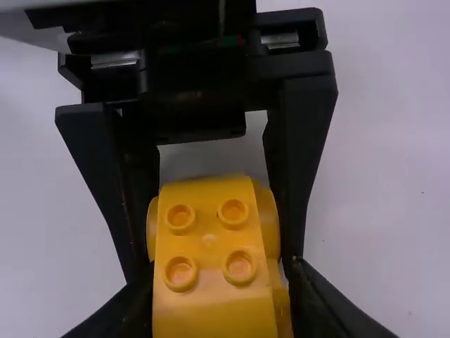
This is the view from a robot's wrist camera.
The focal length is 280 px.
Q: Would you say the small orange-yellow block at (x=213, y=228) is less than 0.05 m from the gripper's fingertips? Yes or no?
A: yes
